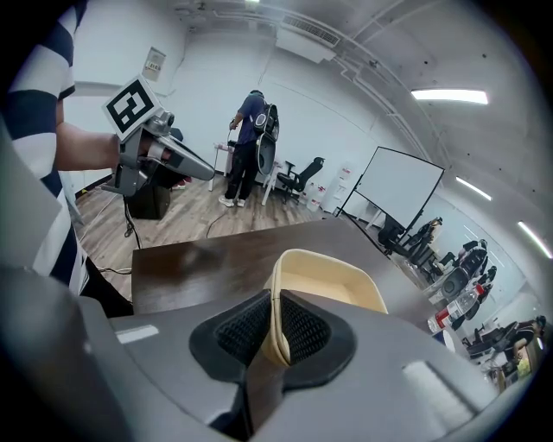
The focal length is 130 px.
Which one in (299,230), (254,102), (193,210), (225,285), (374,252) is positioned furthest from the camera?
(193,210)

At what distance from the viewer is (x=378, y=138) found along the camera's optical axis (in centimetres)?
256.4

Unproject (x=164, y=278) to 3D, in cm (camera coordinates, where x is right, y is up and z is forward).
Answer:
(-17.9, -9.1, 16.2)

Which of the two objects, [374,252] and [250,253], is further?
[374,252]

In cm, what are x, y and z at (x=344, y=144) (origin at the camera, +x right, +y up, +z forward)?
(161.8, 184.5, 265.8)

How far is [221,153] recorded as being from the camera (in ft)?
8.080

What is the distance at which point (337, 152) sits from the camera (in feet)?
9.070

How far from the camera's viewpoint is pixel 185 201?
159.2 cm

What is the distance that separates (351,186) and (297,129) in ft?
6.817

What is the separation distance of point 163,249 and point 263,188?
2.888 m

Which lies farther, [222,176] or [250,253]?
[222,176]

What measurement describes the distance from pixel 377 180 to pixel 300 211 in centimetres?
156.7

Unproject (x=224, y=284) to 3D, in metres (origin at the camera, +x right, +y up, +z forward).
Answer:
(-0.088, -0.106, 0.200)

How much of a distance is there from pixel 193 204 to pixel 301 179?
2.068 metres

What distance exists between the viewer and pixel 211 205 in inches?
69.29

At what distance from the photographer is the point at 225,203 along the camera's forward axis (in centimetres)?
184.1

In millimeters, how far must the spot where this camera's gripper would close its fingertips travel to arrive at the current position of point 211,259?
170

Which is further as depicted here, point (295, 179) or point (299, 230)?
point (295, 179)

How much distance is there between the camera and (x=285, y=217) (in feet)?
7.363

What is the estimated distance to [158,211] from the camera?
112.0 cm

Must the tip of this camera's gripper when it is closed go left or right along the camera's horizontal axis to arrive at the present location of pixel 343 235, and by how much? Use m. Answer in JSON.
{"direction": "right", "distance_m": 0.301}

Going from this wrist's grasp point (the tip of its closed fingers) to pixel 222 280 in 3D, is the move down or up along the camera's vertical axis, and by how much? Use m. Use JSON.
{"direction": "down", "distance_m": 0.048}

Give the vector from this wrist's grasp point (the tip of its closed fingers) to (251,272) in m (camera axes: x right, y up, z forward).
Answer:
(-0.040, -0.044, 0.134)

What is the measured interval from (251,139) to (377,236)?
4118 millimetres

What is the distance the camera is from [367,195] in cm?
199.1

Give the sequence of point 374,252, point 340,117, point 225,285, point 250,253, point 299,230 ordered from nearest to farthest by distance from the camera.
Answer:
point 225,285 → point 250,253 → point 299,230 → point 374,252 → point 340,117

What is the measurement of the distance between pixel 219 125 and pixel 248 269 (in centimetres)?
301.7
